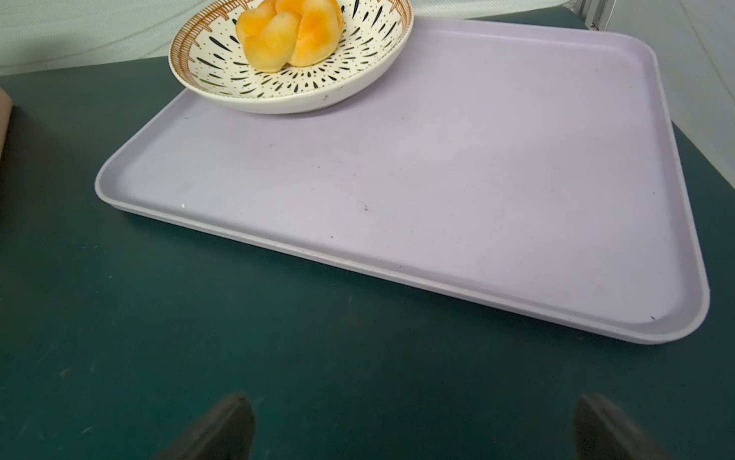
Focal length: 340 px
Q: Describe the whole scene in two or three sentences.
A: A pale lilac tray with rounded corners lies on a dark green surface, with white material behind it. A white bowl with dark dashes and a brown patterned rim sits at the tray's far left side, holding a golden, braided-looking bun. Two blurry dark gripper tips show at the bottom edge, and part of a pinkish object is at the left edge.
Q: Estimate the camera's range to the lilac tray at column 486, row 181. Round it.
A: ~23 cm
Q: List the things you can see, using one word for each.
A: Tray, bowl, bun, table, gripper, curtain
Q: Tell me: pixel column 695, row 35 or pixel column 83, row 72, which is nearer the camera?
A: Pixel column 695, row 35
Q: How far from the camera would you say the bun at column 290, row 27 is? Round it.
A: ~30 cm
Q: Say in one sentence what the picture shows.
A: A patterned bowl holding a golden bread bun sits on a mostly empty lilac tray on a dark green table.
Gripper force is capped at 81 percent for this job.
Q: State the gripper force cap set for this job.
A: 81 percent
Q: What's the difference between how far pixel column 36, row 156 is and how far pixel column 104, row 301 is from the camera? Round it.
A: ~9 cm
